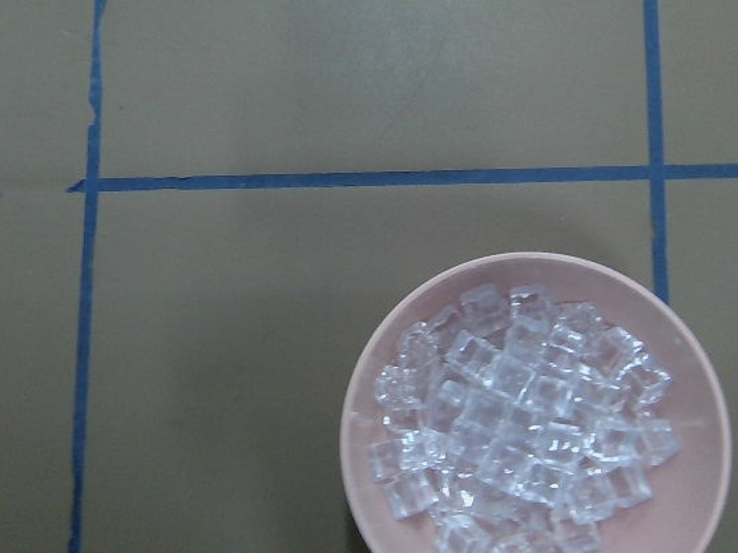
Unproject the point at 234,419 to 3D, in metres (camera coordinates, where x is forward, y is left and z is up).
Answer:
(0.434, 0.095, -0.101)

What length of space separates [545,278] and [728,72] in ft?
0.701

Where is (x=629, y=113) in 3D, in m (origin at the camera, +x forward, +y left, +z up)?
(0.431, -0.182, 0.114)

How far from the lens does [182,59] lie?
0.452 meters

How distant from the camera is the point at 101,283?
1.461 ft

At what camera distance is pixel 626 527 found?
37.0cm

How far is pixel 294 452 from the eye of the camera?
1.410 ft

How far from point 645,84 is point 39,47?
448 millimetres

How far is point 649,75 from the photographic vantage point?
432 mm

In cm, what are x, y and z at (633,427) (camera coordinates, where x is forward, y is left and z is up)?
(36.5, -15.5, -8.8)

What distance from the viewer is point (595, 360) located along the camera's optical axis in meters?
0.372

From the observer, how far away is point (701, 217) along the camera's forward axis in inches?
16.70

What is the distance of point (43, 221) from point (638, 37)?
0.451 m

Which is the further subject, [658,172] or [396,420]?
[658,172]

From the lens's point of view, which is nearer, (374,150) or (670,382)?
(670,382)

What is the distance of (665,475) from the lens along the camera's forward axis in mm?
365

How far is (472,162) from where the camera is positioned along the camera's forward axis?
0.435 m

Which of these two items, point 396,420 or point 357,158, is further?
point 357,158

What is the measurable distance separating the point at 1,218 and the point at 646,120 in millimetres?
473

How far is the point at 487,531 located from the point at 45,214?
1.237 ft

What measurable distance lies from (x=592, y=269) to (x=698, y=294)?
138 millimetres
